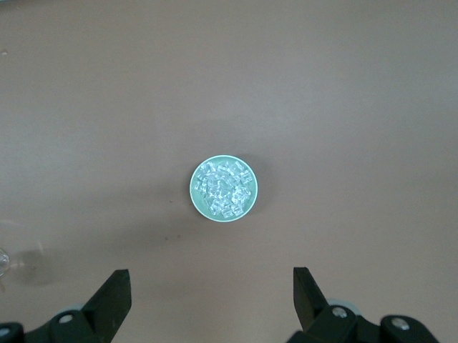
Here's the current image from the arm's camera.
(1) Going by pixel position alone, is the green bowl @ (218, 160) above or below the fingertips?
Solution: above
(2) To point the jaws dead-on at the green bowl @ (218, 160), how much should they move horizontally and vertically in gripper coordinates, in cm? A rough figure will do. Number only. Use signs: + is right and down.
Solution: -1, -4
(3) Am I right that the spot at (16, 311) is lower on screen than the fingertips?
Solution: yes
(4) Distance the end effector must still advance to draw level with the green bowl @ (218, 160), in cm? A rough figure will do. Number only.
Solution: 39
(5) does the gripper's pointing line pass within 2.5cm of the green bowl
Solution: no
